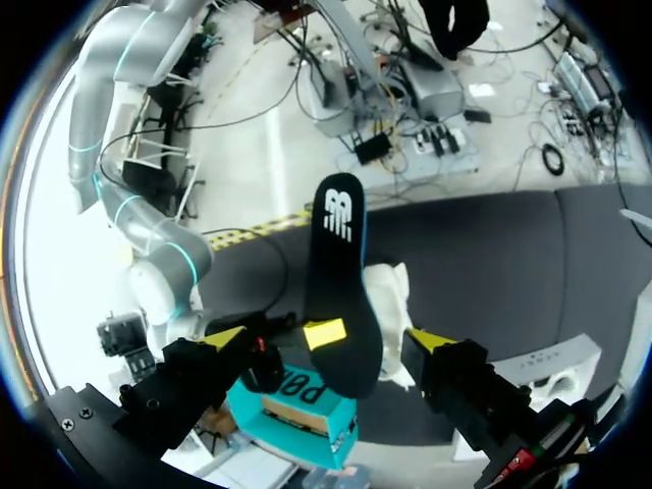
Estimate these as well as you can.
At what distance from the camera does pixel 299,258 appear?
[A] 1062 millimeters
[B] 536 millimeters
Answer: [B]
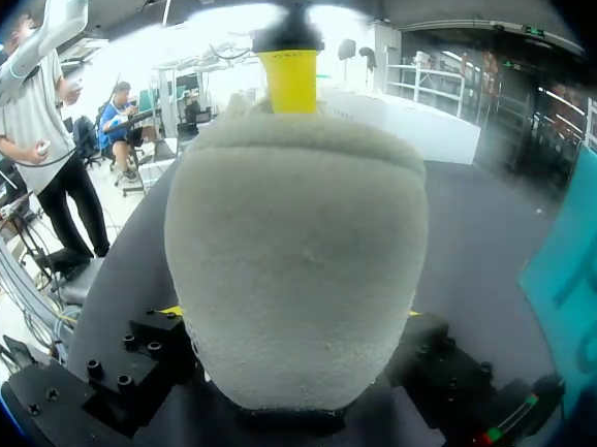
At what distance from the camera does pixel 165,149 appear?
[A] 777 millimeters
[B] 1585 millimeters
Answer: [B]
